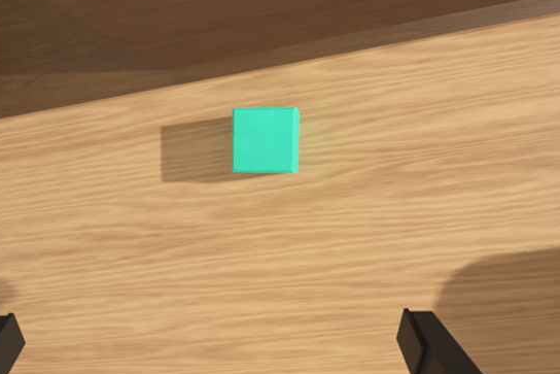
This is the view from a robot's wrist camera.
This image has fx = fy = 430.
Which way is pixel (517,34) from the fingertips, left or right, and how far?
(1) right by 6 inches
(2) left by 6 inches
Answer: (1)
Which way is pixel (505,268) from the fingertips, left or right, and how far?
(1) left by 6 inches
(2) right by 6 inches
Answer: (2)
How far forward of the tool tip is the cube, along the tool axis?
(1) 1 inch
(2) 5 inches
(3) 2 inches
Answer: (2)
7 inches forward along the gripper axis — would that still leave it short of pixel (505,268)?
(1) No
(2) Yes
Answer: (1)
